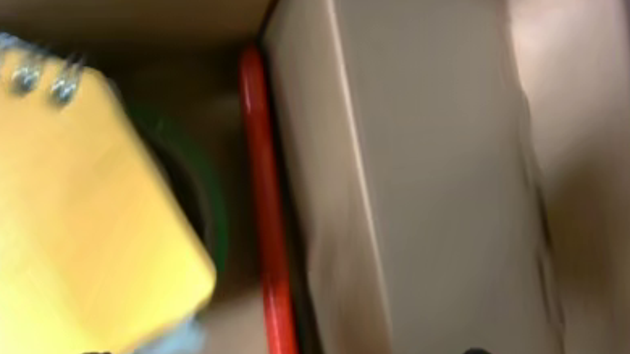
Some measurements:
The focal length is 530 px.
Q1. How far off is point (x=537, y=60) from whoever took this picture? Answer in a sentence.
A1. The distance from the camera to point (x=537, y=60) is 22.1cm.

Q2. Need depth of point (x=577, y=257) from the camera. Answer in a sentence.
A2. The z-distance from the camera to point (x=577, y=257) is 22.6cm.

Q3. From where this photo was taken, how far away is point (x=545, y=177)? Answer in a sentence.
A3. Point (x=545, y=177) is at a depth of 22.9cm.

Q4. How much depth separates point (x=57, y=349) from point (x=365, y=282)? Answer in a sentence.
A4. Point (x=365, y=282) sits deeper in the scene than point (x=57, y=349), by 2.4cm.

